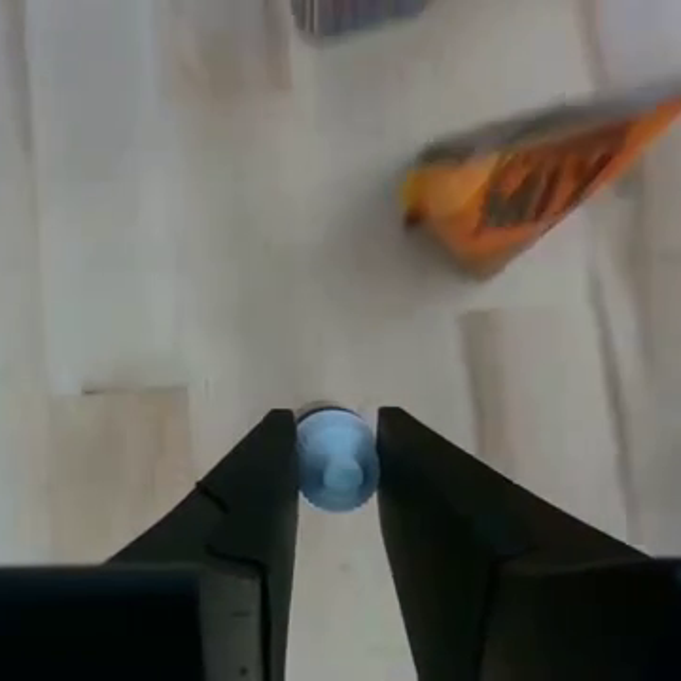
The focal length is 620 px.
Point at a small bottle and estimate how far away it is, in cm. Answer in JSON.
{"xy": [337, 443], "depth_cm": 10.1}
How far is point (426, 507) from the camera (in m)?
0.078
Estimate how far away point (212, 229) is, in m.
0.198
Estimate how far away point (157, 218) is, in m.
0.199
